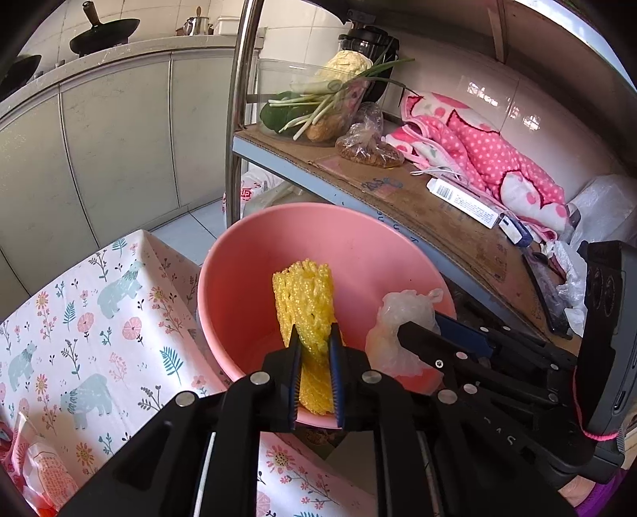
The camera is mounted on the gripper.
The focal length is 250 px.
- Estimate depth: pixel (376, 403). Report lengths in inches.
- 2.7 inches
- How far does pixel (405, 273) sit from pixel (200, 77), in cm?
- 92.0 centimetres
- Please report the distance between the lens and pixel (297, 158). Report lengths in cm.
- 36.2 centimetres
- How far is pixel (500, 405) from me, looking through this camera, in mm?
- 70 millimetres
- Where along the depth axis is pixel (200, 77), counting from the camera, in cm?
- 59.5 centimetres
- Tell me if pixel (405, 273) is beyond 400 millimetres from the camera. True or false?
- False
